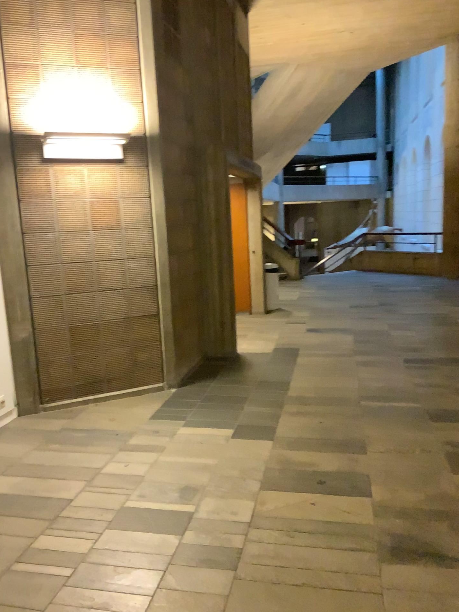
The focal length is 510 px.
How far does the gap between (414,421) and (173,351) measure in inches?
85.3

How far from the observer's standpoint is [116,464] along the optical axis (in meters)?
3.21

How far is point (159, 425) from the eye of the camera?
378 cm

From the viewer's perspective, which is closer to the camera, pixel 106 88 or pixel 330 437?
pixel 330 437

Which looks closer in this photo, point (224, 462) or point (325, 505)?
point (325, 505)

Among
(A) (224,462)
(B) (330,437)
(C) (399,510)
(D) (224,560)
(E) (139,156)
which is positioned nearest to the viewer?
(D) (224,560)

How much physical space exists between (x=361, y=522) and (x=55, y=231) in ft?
9.98

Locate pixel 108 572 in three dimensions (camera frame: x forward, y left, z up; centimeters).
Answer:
(223, 52, -115)

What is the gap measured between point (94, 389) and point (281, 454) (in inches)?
74.4

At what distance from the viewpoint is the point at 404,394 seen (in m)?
4.20

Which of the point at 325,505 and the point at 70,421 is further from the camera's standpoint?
the point at 70,421

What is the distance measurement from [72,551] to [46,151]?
2772mm

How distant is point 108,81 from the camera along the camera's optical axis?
160 inches

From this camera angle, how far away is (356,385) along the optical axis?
4462 mm

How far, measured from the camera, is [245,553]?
91.6 inches

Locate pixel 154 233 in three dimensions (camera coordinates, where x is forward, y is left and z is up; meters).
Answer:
(4.36, 0.64, 0.62)

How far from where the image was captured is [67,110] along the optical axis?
397cm

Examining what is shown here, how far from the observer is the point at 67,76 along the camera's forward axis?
12.9 ft

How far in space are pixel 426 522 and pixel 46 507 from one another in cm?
195

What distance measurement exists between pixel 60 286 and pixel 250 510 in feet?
7.95

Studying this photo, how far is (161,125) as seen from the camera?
4476mm

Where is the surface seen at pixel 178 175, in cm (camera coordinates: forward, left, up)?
(484, 48, 124)

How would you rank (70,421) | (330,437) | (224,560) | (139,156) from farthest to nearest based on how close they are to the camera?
(139,156), (70,421), (330,437), (224,560)
